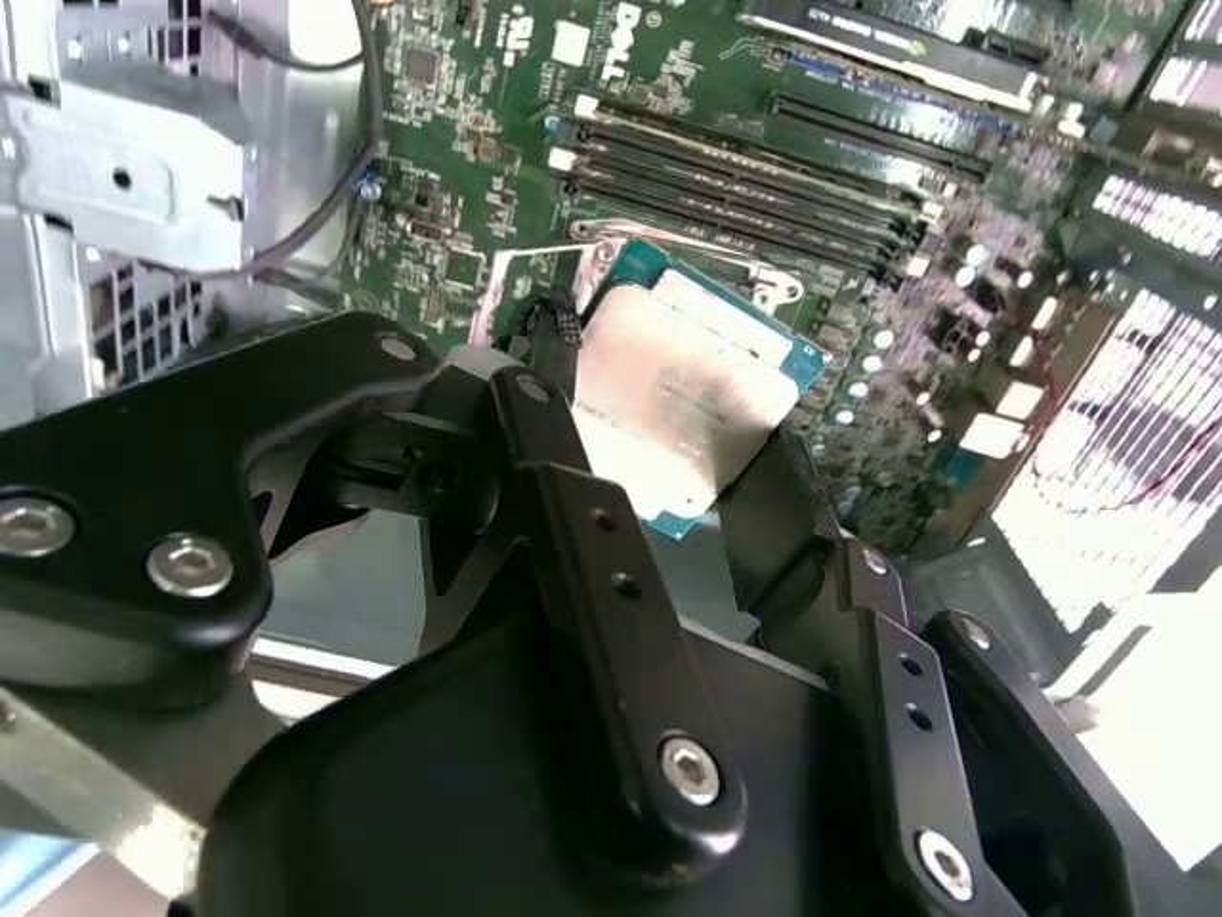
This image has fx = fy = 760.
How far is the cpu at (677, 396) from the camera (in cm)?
16.0
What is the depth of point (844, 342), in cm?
34.0
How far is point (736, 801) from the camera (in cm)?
6.4
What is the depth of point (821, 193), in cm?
30.6
